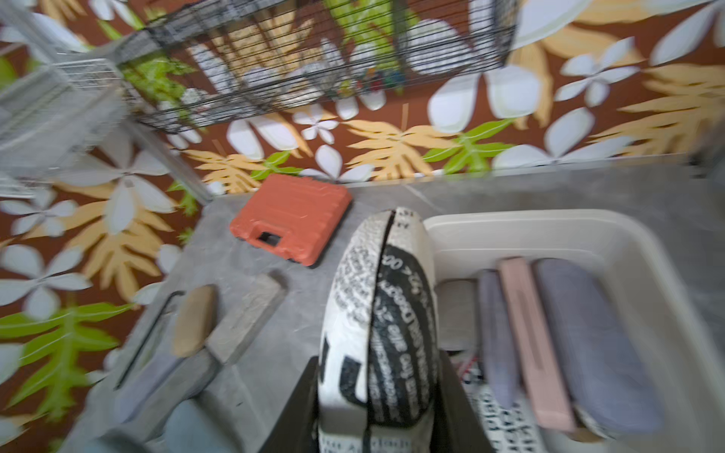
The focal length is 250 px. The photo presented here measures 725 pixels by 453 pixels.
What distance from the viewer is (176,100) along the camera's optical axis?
1.906 ft

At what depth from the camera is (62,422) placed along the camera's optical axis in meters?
0.537

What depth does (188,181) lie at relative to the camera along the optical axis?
0.789 m

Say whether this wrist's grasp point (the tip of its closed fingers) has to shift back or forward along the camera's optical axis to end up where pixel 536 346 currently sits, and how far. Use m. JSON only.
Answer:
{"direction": "forward", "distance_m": 0.165}

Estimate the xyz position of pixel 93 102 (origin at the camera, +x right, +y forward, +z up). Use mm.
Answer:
(-496, 470, 213)

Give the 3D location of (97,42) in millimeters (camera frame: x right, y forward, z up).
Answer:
(-528, 508, 344)

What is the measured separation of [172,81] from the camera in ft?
1.776

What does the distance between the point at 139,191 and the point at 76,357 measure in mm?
376

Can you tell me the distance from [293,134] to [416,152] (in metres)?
0.294

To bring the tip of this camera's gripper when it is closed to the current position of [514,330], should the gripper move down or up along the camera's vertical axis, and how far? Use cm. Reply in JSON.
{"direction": "down", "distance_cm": 5.6}

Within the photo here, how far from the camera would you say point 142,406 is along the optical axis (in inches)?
18.10

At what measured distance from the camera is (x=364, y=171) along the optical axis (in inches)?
25.91

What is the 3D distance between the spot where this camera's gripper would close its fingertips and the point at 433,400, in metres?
0.033

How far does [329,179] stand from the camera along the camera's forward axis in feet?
2.329

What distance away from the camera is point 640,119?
0.442m

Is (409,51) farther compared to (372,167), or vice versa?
(372,167)

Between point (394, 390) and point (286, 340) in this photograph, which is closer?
point (394, 390)

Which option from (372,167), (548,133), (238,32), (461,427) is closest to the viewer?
(461,427)

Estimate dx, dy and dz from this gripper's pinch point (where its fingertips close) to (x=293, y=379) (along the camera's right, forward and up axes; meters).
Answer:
(-0.116, 0.341, -0.195)

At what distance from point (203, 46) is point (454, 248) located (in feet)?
1.817

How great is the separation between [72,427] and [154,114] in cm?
68.0

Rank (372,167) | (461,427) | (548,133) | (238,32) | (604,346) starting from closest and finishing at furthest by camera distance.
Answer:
(461,427) → (604,346) → (238,32) → (548,133) → (372,167)

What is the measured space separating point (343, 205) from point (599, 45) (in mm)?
486

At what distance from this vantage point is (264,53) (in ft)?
1.517

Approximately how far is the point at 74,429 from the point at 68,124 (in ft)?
1.802

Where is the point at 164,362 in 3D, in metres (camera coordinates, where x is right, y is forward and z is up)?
(-0.379, 0.490, -0.245)

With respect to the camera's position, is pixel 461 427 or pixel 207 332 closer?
pixel 461 427
